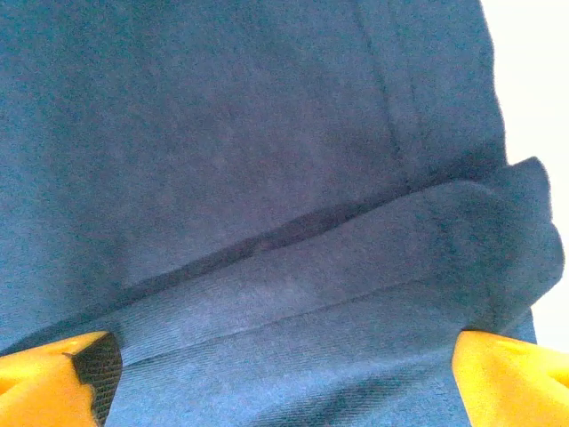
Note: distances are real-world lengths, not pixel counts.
need distance pixel (281, 54) to pixel (64, 36)
2.0 inches.
What is the distance between pixel (218, 350) and pixel (196, 171), measured point to point?
2.0 inches.
I want to know how far pixel (196, 171) is from the camera.
3.6 inches.
Quick sanity check: pixel (218, 350) more than 8 inches out from the camera? Write 1 for yes and 0 for no.
0
